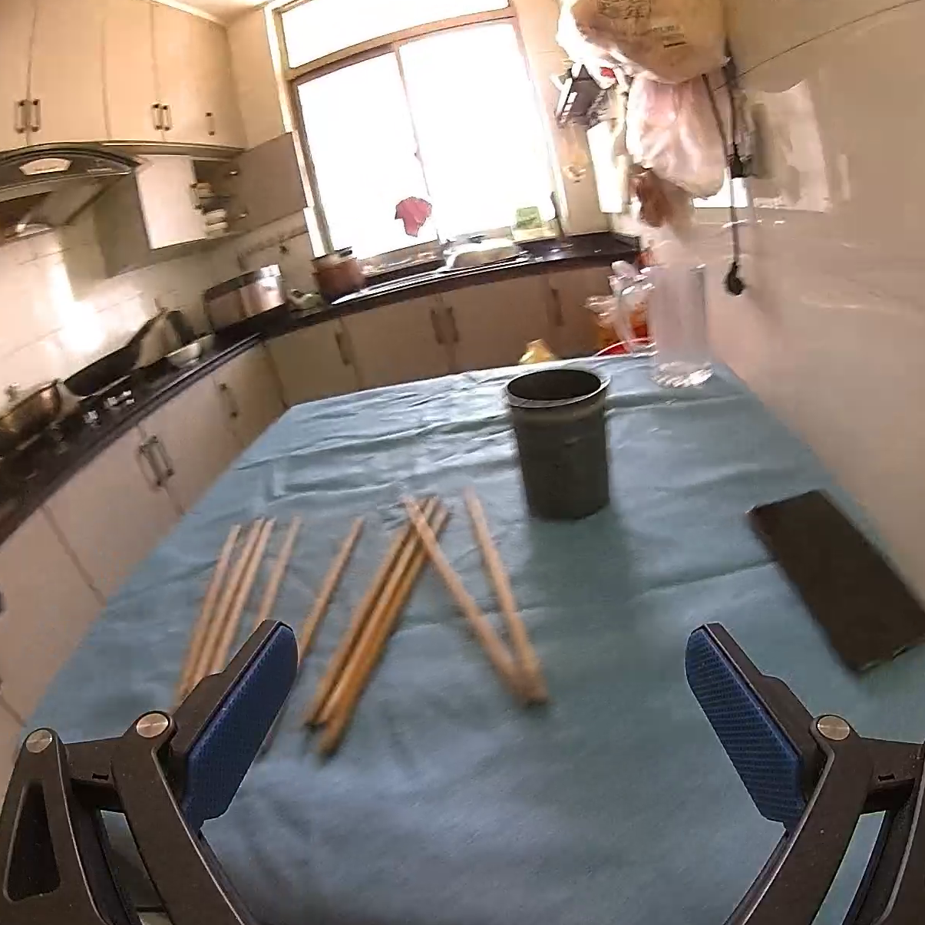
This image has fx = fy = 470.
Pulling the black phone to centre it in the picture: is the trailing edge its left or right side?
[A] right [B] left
[A] right
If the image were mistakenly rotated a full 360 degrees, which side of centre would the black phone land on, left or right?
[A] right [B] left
[A] right
